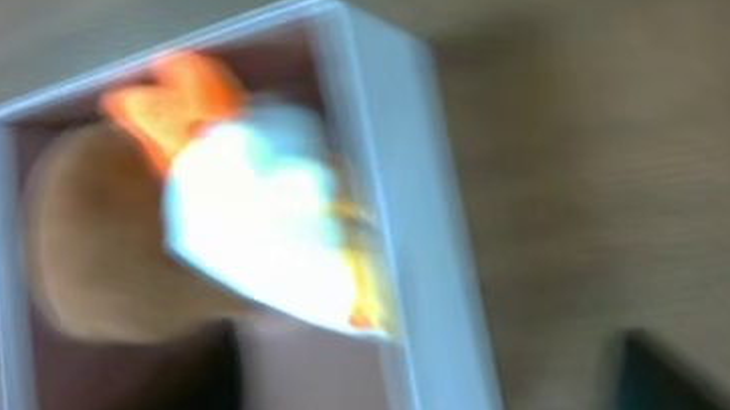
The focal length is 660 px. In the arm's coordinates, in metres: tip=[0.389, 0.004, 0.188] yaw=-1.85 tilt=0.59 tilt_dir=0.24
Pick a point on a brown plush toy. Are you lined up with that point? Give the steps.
Brown plush toy: pixel (117, 293)
Spot straight below the gripper: (592, 226)
Offset right in the picture ~ -0.190 m
Offset up in the picture ~ -0.028 m
Picture right, in the arm's axes = (cos(yaw), sin(yaw)) = (cos(-1.85), sin(-1.85)) = (-0.276, -0.961)
Picture up, in the arm's axes = (-sin(yaw), cos(yaw)) = (0.961, -0.276)
Move = offset right * picture right + offset up * picture up = -0.190 * (-0.276, -0.961) + (-0.028) * (0.961, -0.276) = (0.026, 0.190) m
Target = tip + move = (0.389, 0.004) + (0.026, 0.190) = (0.415, 0.194) m
Length of the move = sqrt(0.026**2 + 0.190**2) = 0.192 m
Lined up (within 0.02 m)? 0.192 >= 0.02, so no
